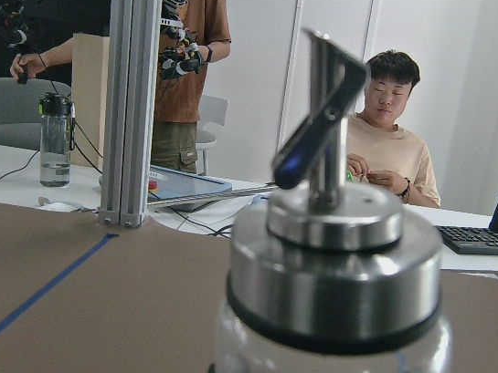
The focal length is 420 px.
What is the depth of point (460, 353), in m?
0.45
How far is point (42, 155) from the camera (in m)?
1.07
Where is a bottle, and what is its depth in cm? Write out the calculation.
Location: (56, 108)
Opposite edges: (56, 94), (56, 186)
Size in the image = 186 - 94 = 92 px
True size: about 23.8 cm
Depth = focal length * true size / size in the image = 420 * 23.8 / 92 = 108.7 cm
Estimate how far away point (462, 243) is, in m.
1.01
